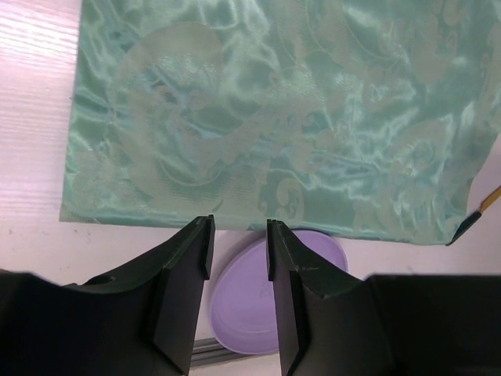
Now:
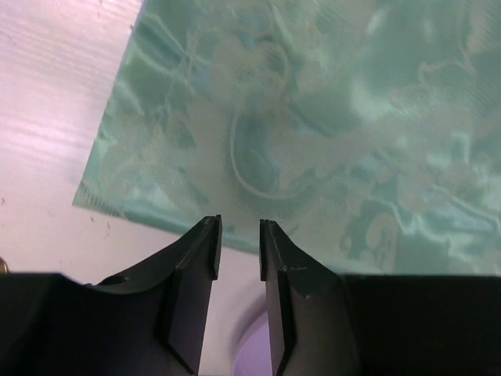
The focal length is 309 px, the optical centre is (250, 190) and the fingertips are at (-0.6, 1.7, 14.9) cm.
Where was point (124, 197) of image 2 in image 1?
[93, 207]
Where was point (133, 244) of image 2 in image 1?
[108, 243]
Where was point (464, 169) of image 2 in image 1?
[332, 134]
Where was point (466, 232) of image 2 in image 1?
[356, 178]
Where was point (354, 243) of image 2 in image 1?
[269, 204]
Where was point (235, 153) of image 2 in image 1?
[162, 161]
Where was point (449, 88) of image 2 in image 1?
[295, 83]
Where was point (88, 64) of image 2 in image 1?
[48, 127]
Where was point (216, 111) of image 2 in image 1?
[140, 137]
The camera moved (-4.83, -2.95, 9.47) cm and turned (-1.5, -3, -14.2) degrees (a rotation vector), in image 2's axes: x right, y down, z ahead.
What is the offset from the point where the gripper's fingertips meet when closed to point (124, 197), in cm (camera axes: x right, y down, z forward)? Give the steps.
Same point in image 1: (93, 207)
Lens distortion: small
With the camera's turn undone = (93, 207) rotated by (1.5, 3, 14.2) degrees = (114, 163)
Disparity in y = 163 − 197 = -34 px
Pixels from centre = 163 − 190 = -27 px
Depth = (focal length × move down − pixels from centre × move ahead) / disparity = (309 × (-2.95) − (-27) × 9.47) / (-34) = (-911.55 − (-255.69)) / (-34) = -655.86 / (-34) = 19.3 cm
Right of the camera = (x − centre x) × depth / focal length = (124 − 250) × 19.3 / 309 = -7.9 cm
Down from the camera = (y − centre y) × depth / focal length = (197 − 190) × 19.3 / 309 = 0.4 cm
From the fingertips = (right, down, depth) − fingertips = (-7.9, 0.4, 19.3) − (-0.6, 1.7, 14.9) = (-7.3, -1.3, 4.4) cm
Between the fingers? no
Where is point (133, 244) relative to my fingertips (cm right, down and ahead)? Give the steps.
Same point in image 1: (108, 243)
Lens distortion: small
With the camera's turn undone = (108, 243) rotated by (1.5, 3, 14.2) degrees = (120, 200)
Disparity in y = 200 − 244 = -44 px
Pixels from centre = 200 − 190 = 10 px
Depth = (focal length × move down − pixels from centre × move ahead) / disparity = (309 × (-2.95) − 10 × 9.47) / (-44) = (-911.55 − 94.7) / (-44) = -1006.25 / (-44) = 22.9 cm
Right of the camera = (x − centre x) × depth / focal length = (133 − 250) × 22.9 / 309 = -8.7 cm
Down from the camera = (y − centre y) × depth / focal length = (244 − 190) × 22.9 / 309 = 4.0 cm
From the fingertips = (right, down, depth) − fingertips = (-8.7, 4.0, 22.9) − (-0.6, 1.7, 14.9) = (-8.1, 2.3, 8.0) cm
Between the fingers? no
